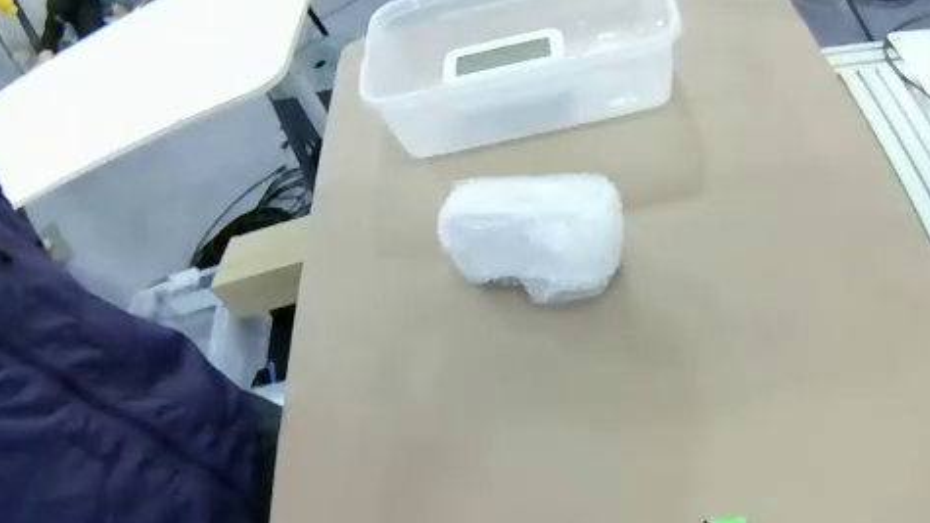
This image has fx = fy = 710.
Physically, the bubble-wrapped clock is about 15.5cm in length.
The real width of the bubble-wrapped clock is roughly 10.4cm.
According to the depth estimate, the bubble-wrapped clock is 56.1cm from the camera.
